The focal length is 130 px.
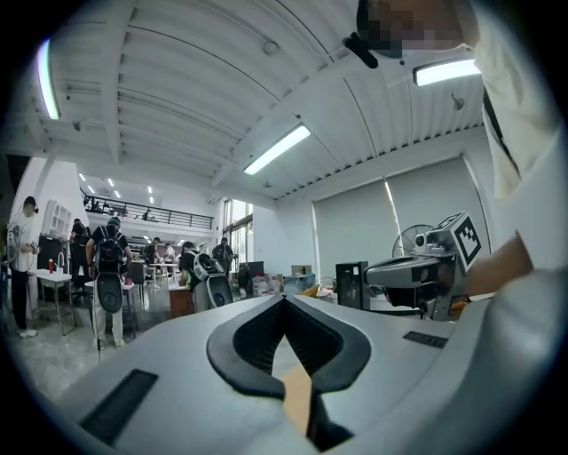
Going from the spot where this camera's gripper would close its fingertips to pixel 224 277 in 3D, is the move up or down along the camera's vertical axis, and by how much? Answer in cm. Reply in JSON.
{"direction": "down", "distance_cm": 60.8}

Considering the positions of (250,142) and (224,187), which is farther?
(224,187)

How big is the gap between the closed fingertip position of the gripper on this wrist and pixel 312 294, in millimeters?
2359

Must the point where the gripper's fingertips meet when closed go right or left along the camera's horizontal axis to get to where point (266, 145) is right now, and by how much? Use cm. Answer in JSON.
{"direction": "left", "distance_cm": 32.4}

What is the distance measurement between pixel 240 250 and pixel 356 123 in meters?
6.20

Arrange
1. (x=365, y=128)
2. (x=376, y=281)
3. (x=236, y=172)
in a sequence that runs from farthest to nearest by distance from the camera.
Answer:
(x=236, y=172), (x=365, y=128), (x=376, y=281)

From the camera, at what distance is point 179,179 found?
224.2 cm

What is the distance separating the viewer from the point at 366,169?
2438 millimetres

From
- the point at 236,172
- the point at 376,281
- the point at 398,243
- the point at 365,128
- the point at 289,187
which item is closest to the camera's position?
the point at 376,281

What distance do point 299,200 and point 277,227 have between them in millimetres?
1126

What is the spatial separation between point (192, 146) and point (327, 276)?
3801 mm

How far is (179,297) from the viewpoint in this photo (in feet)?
5.43

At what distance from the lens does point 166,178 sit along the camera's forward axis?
2046mm

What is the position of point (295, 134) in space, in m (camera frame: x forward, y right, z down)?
(1.415, 0.122, -1.091)

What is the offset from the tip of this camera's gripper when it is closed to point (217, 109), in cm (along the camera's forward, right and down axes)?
(116.2, -87.5, -153.6)

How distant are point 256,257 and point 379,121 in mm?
4930

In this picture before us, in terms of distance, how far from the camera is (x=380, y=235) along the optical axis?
2.36 metres

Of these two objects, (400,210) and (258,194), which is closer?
(400,210)

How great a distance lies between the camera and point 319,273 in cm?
312.5

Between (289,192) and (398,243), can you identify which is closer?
(398,243)

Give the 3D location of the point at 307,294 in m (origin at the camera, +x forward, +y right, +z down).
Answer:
(2.084, 0.366, 1.164)

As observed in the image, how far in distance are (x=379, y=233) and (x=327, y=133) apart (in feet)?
6.89

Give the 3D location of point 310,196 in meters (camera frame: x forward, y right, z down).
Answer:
(3.468, 0.649, -0.767)

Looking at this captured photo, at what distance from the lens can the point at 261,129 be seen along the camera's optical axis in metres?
1.55

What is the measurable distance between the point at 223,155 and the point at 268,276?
3.12 meters

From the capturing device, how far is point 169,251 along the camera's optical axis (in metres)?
5.14

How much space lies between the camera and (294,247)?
3.64 metres
